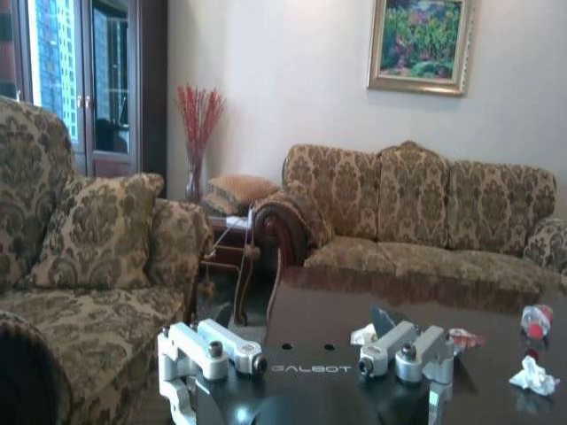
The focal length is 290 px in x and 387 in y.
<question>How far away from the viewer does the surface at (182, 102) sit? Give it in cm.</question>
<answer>243.7 centimeters</answer>
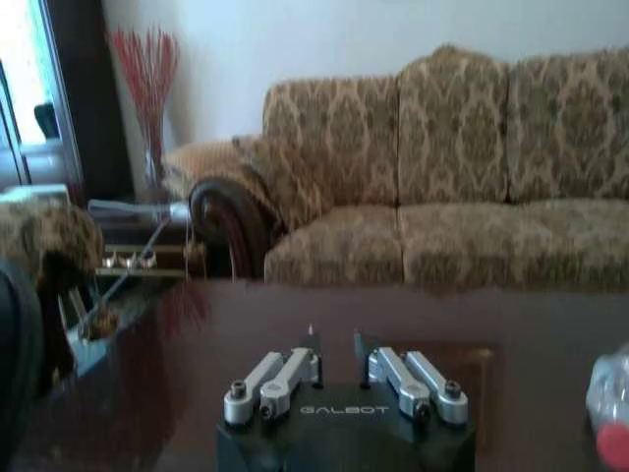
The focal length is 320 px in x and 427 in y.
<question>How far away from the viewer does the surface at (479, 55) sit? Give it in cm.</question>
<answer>169.7 centimeters</answer>
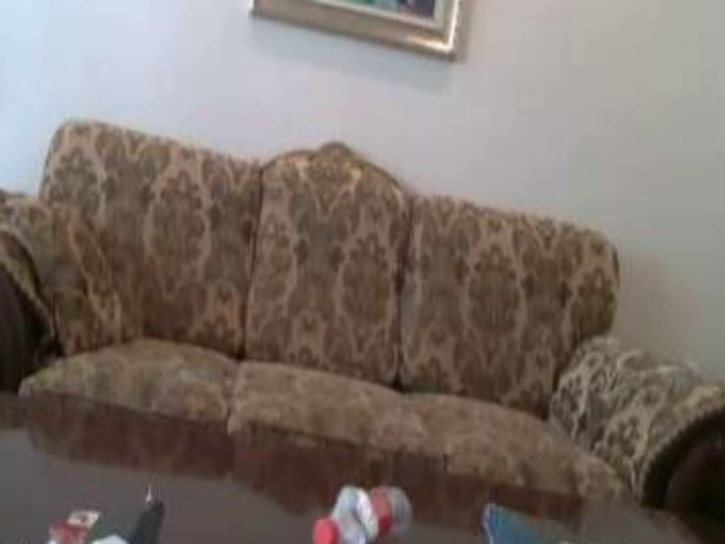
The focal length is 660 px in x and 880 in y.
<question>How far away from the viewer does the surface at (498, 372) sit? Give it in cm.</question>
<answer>233.9 centimeters</answer>
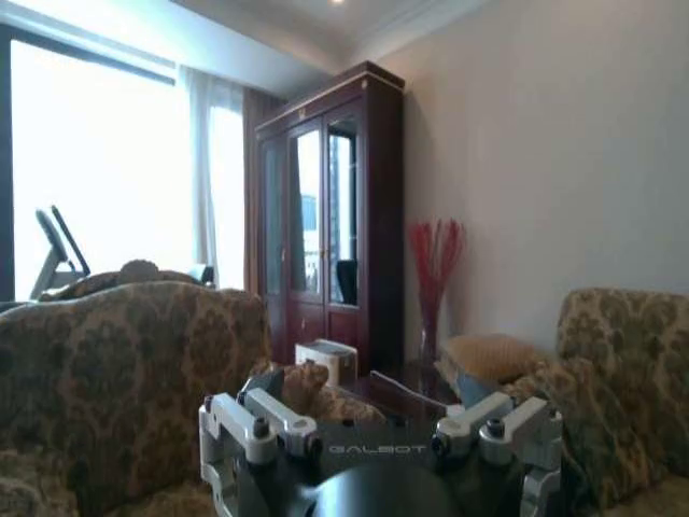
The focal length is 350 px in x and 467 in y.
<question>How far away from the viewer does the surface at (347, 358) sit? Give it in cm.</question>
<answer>227.3 centimeters</answer>
